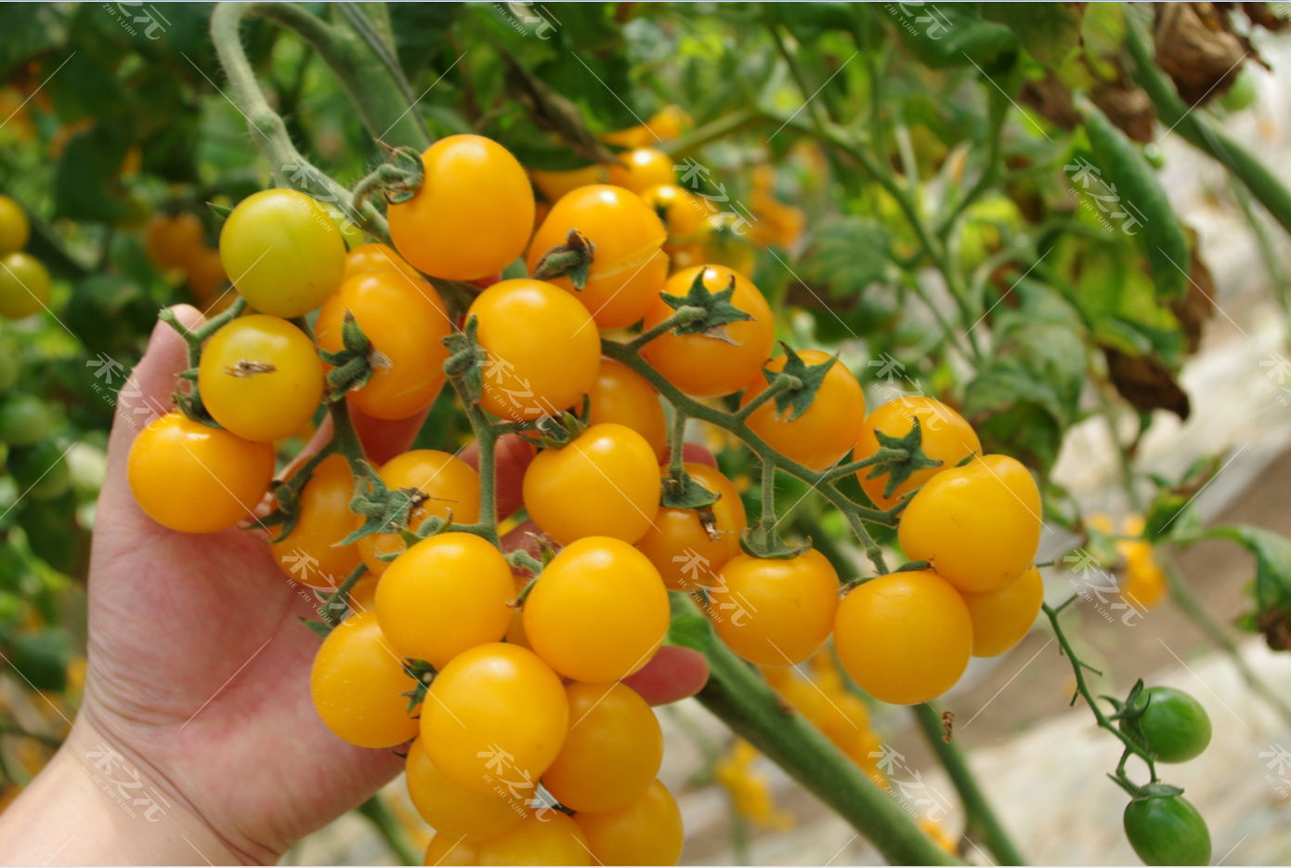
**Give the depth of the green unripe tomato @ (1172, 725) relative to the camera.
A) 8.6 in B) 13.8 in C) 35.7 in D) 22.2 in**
A

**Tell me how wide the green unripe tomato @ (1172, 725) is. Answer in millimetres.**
17 mm.

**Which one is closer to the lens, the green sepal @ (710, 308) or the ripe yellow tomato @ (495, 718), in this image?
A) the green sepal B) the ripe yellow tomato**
B

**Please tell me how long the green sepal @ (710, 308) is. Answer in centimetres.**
1.9 cm.

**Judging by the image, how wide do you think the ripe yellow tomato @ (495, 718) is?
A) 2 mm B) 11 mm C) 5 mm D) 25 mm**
D

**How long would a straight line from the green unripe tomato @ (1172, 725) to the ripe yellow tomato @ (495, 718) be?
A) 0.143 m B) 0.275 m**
A

